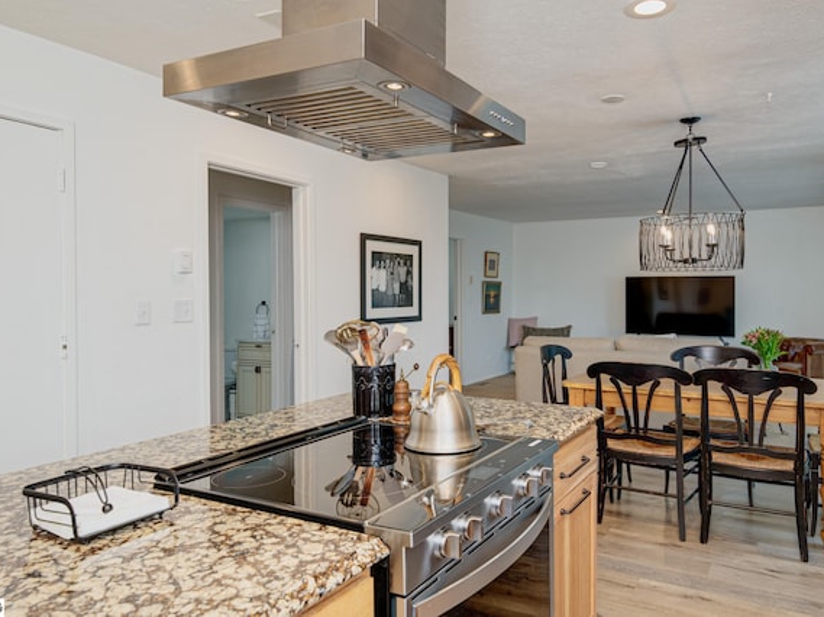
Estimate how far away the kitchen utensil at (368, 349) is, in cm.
203.7
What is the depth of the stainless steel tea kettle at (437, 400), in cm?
166.5
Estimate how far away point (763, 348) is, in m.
4.000
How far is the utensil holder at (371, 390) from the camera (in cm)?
210.5
